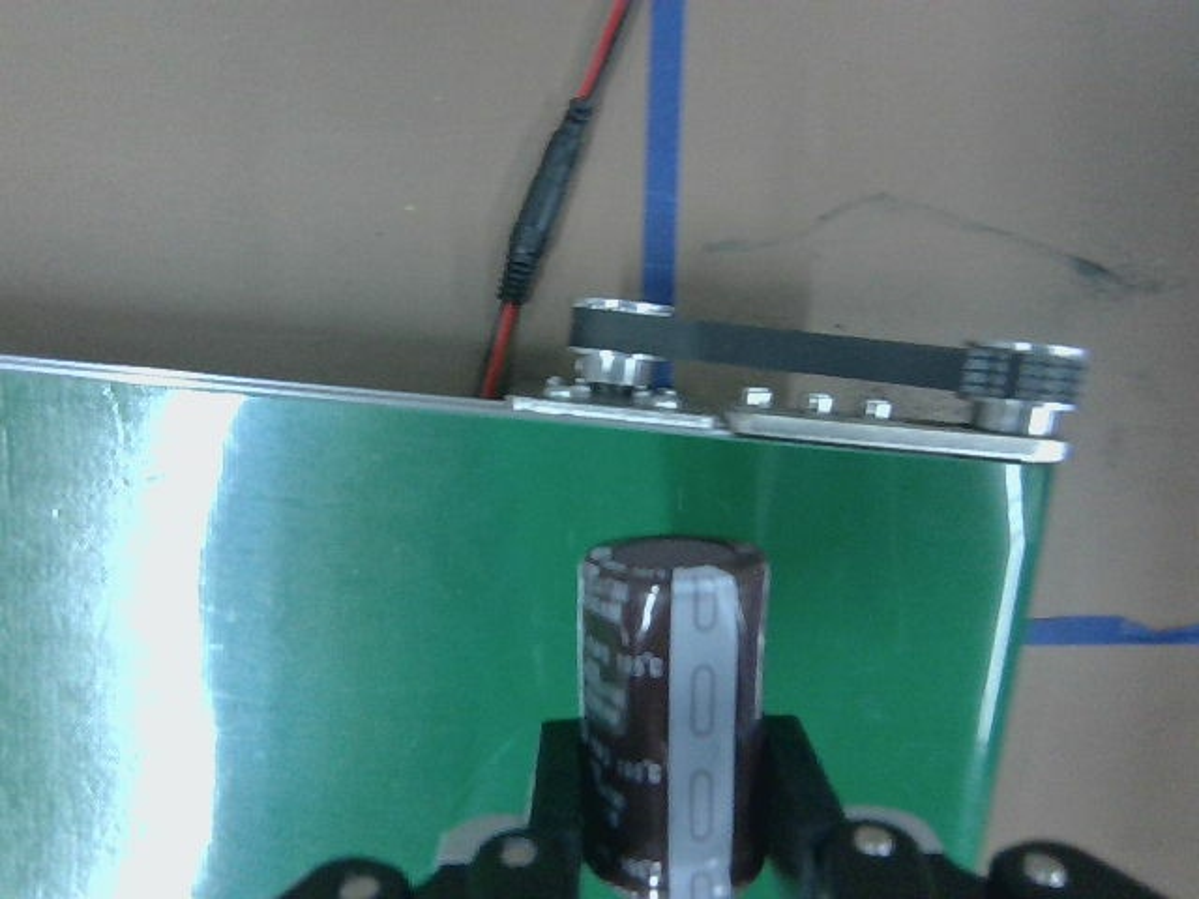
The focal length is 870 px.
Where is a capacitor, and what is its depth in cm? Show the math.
Pixel: (671, 607)
Endpoints: (581, 717), (761, 717)
Size in the image = 761 − 581 = 180 px
Physical size ≈ 2.9 cm
Depth = focal length × physical size / size in the image = 870 × 2.9 / 180 = 14.0 cm
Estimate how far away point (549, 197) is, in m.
0.244
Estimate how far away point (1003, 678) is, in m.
0.208
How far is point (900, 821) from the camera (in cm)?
16.0
